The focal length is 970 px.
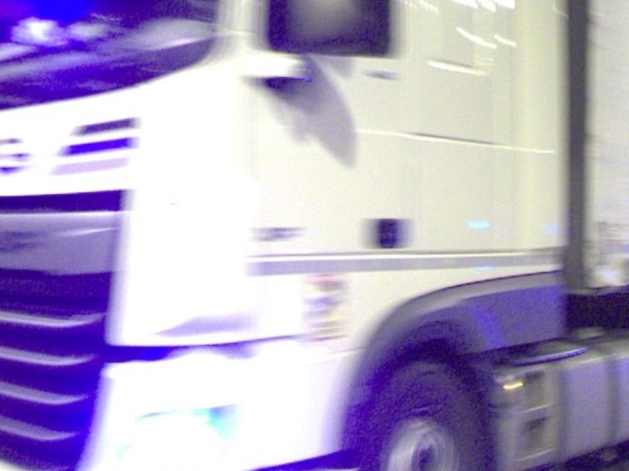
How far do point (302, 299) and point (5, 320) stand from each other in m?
1.82

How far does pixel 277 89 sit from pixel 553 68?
79.7 inches

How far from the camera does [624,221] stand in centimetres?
588

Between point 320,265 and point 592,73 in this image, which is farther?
point 592,73

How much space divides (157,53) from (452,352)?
2000mm

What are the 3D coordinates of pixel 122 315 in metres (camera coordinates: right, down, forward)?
(-0.83, 0.33, 4.14)

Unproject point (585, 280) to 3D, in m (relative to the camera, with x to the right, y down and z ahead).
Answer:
(1.43, 0.24, 5.69)

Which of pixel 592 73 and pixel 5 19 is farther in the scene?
pixel 592 73

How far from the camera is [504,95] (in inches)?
193

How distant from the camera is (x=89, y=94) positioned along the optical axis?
4341 mm

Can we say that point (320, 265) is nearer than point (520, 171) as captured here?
Yes

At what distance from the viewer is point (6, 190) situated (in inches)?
187

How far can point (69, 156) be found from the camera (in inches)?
172

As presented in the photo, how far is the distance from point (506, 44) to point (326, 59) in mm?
1377

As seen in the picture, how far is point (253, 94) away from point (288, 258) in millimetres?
620

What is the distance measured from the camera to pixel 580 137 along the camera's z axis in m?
5.72

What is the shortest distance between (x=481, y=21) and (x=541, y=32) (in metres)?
0.62

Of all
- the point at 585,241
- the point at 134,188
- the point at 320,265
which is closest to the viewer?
the point at 320,265

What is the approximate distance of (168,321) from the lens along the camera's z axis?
3890 millimetres

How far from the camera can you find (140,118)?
4083 millimetres

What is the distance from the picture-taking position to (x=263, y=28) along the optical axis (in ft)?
12.5

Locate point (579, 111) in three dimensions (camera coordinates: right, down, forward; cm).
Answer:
(142, -66, 579)

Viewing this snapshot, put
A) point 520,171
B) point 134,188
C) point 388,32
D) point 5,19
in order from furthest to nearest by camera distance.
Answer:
1. point 5,19
2. point 520,171
3. point 388,32
4. point 134,188
